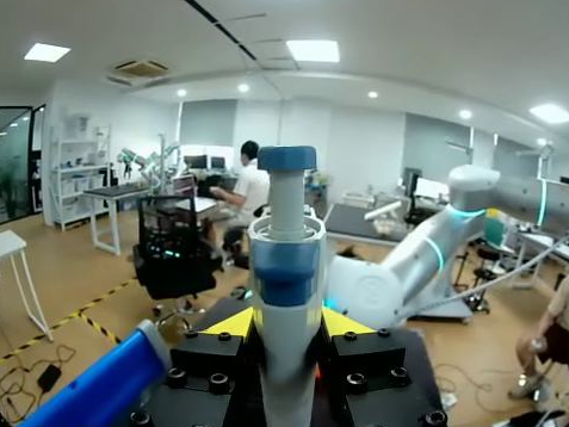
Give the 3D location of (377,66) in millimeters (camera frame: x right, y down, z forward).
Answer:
(1261, -1994, 2844)

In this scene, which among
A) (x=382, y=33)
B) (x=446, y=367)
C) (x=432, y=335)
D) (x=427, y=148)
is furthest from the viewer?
(x=427, y=148)

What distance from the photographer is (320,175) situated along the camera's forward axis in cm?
452.2

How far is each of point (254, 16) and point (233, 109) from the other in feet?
12.211

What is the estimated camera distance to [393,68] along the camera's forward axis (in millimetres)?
2802

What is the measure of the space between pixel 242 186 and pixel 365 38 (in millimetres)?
2100

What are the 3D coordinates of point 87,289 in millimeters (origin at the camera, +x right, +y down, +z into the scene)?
(-1855, 718, 1777)

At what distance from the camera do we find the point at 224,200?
2.542m

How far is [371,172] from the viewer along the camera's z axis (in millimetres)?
5057

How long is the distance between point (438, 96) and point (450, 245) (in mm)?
3916

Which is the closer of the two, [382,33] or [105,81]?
[382,33]

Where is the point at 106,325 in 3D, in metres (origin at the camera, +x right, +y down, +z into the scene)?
(-1.339, 0.844, 1.426)

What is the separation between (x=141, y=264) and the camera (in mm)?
1264

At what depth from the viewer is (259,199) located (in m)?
2.521

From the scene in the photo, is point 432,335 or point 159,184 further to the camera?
point 159,184

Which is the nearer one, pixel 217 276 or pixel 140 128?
pixel 217 276

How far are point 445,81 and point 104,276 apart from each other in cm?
486.8

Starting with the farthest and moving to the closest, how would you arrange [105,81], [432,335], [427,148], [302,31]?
[427,148] → [105,81] → [302,31] → [432,335]

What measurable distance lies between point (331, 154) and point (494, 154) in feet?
13.120

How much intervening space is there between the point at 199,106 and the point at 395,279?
6361 mm

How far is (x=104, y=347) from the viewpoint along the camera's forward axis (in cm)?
120.2

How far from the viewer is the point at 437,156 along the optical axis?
467.1 cm

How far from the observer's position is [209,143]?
573.8 centimetres
